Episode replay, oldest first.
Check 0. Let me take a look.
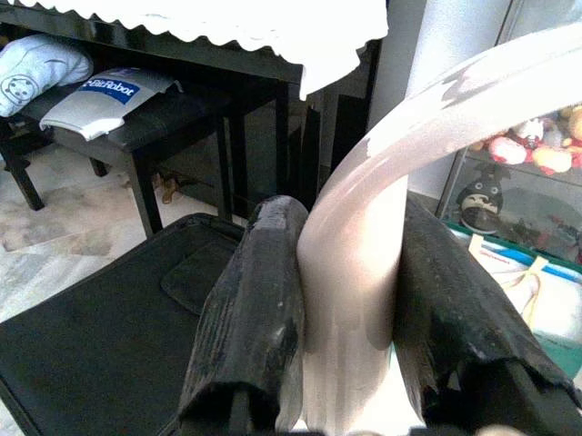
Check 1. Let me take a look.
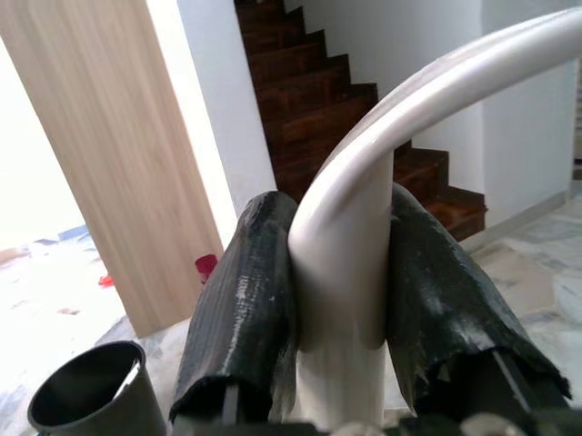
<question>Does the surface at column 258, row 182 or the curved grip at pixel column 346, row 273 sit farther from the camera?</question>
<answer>surface at column 258, row 182</answer>
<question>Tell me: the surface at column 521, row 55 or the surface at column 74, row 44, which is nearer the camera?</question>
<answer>surface at column 521, row 55</answer>
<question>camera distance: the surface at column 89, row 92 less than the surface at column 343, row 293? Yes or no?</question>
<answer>no</answer>
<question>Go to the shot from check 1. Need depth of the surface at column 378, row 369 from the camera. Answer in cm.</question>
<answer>8.3</answer>
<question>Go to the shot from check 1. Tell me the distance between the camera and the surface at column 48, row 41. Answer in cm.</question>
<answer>111.3</answer>
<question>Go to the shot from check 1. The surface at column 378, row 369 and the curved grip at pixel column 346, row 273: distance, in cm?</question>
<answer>3.1</answer>
